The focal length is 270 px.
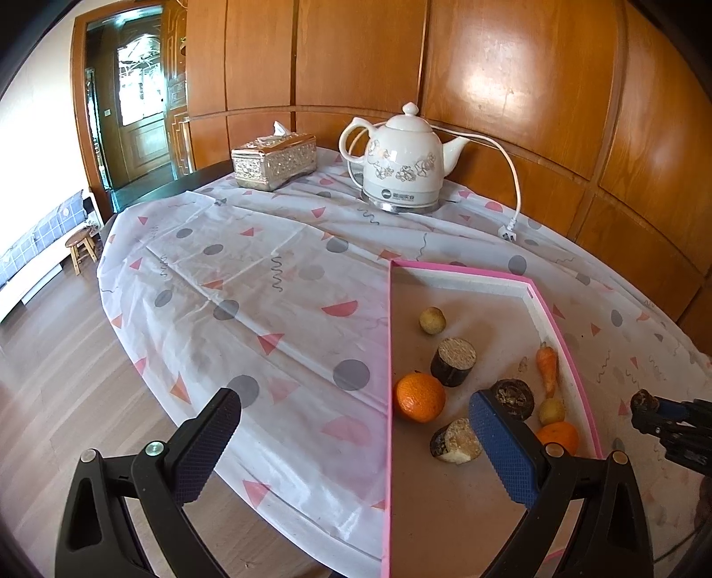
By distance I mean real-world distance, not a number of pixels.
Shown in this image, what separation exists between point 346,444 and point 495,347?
6.86 inches

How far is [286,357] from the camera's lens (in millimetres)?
235

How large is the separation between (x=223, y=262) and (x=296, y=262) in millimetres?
104

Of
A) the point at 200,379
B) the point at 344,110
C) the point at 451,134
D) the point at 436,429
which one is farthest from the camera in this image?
the point at 344,110

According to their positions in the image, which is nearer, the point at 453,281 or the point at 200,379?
the point at 200,379

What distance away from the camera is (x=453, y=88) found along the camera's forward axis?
15.08 inches

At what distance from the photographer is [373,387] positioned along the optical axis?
0.218 metres

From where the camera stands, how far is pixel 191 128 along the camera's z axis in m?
0.931

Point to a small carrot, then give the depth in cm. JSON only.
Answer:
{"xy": [548, 365], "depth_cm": 21.8}

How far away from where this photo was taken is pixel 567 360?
209mm

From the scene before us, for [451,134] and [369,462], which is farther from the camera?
[451,134]

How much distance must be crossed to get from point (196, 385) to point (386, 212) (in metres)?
0.388

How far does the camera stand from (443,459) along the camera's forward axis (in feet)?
0.555

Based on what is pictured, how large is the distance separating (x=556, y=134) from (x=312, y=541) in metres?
0.659

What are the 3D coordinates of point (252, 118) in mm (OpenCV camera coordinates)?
(-342, -644, 706)

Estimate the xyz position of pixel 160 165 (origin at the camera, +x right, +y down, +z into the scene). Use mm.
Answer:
(-2915, -2184, 2927)

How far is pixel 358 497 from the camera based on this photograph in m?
0.157

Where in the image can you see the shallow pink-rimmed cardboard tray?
[394, 356]

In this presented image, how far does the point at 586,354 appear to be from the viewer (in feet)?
0.835
